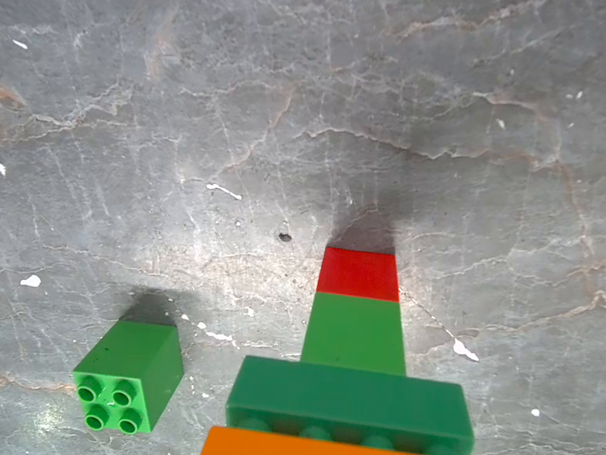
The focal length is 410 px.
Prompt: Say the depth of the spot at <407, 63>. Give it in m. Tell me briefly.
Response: The spot at <407, 63> is at a depth of 0.158 metres.

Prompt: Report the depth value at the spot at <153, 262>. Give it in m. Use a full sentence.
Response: The spot at <153, 262> appears at a camera distance of 0.206 metres.

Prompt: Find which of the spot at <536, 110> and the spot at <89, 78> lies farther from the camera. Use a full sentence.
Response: Between the spot at <536, 110> and the spot at <89, 78>, the object deeper in the scene is the spot at <89, 78>.

